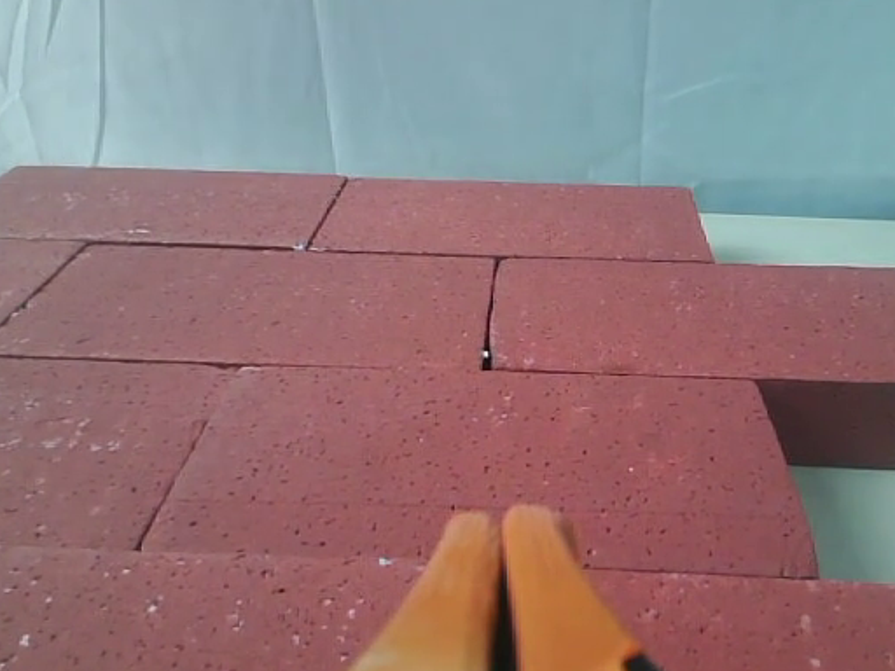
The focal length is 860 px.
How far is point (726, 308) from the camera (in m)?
0.445
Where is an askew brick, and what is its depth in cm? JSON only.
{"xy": [339, 462], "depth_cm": 34.1}
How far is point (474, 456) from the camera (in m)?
0.344
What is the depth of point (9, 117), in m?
0.724
